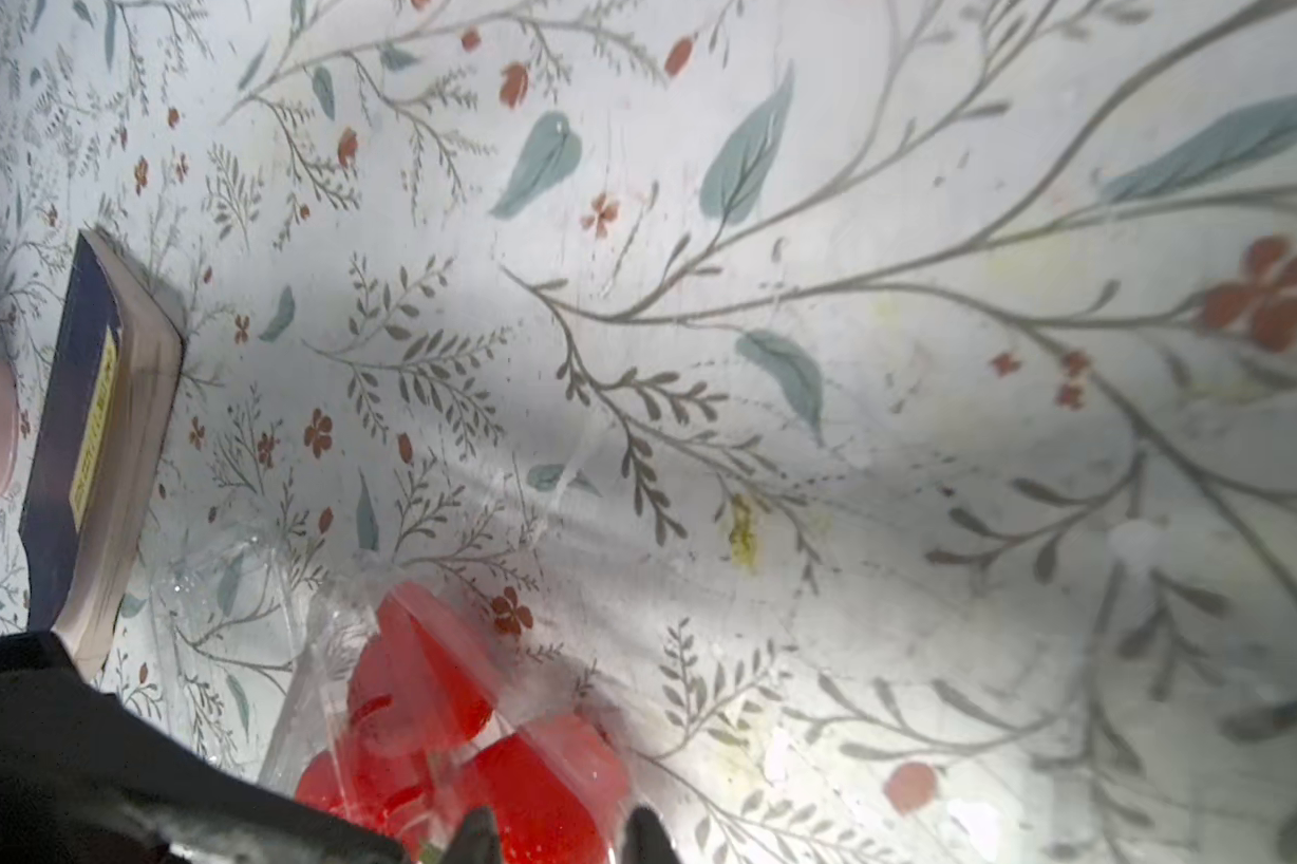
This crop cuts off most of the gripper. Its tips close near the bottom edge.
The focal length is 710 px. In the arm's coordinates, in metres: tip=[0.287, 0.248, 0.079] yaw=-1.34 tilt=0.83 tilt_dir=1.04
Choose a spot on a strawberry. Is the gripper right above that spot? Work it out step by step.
Strawberry: at (550, 840)
Where the gripper would land: (775, 723)
Offset right in the image ≈ -0.036 m
Offset up in the image ≈ -0.022 m
Image right, in the arm's axes = (cos(yaw), sin(yaw)) = (cos(-1.34), sin(-1.34)) = (0.229, -0.973)
Image up, in the arm's axes = (-sin(yaw), cos(yaw)) = (0.973, 0.229)
Move = offset right · image right + offset up · image up = -0.036 · (0.229, -0.973) + (-0.022) · (0.973, 0.229) = (-0.030, 0.030) m
Goal = tip + move = (0.287, 0.248) + (-0.030, 0.030) = (0.257, 0.278) m
Length of the move = √((-0.030)² + 0.030²) = 0.042 m
Lined up (within 0.02 m)? 0.042 ≥ 0.02, so no
